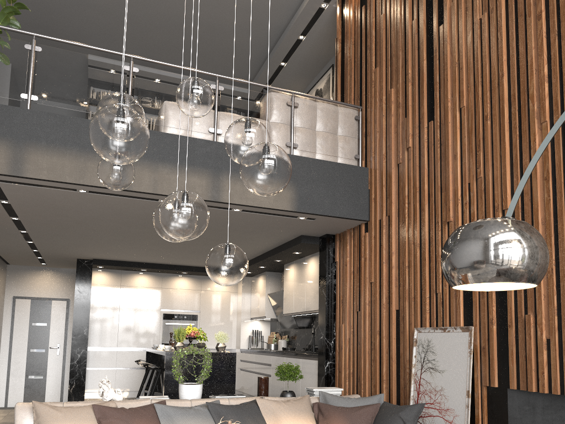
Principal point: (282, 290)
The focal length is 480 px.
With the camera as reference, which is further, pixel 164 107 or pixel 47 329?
pixel 47 329

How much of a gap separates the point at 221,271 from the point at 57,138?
8.59ft

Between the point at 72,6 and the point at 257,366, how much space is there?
19.9 ft

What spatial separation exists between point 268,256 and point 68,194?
3.23 m

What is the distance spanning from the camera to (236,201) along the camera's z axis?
476cm

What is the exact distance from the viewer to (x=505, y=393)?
349 cm

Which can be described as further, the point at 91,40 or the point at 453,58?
the point at 91,40

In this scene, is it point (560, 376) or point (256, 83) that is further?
point (256, 83)

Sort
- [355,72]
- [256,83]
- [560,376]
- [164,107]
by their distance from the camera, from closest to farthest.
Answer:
[560,376] → [164,107] → [256,83] → [355,72]

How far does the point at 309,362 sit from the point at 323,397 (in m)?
1.90

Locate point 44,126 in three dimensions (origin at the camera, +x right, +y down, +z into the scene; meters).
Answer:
(-2.06, -1.42, 4.18)

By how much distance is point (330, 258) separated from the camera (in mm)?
5988

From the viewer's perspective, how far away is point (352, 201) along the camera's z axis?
5.26 m

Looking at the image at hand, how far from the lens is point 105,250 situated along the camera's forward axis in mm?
7443

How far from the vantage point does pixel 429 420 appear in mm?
4060

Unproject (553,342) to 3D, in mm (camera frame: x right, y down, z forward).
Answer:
(1744, 334, 3113)

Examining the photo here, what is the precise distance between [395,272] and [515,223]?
3390 mm

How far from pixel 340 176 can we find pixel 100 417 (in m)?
3.37

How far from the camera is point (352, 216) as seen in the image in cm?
524

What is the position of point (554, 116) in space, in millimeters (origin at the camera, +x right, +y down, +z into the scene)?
(1806, -1156, 3203)

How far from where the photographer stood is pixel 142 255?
7.87 meters

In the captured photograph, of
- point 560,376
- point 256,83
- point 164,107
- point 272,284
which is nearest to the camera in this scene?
point 560,376

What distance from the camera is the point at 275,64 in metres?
7.81
